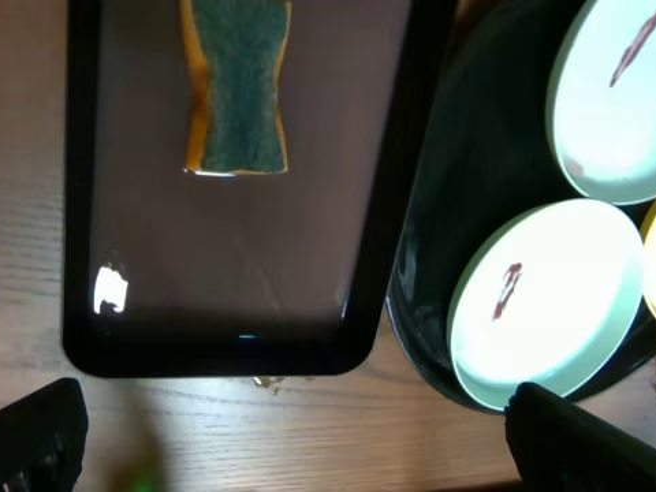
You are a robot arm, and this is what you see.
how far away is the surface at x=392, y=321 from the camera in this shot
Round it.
33 centimetres

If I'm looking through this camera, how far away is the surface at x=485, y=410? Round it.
40 centimetres

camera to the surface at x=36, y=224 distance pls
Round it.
24 centimetres

